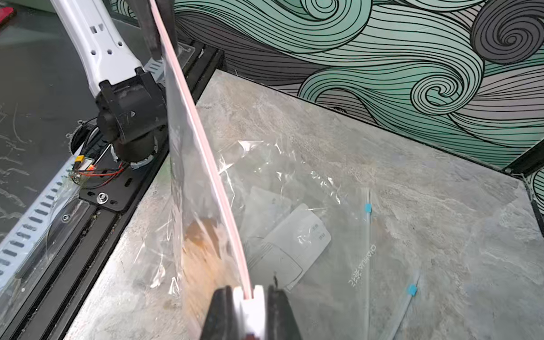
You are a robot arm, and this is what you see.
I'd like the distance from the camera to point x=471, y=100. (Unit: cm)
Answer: ~65.7 cm
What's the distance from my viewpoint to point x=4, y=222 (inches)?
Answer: ~15.9 in
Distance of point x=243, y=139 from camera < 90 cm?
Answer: yes
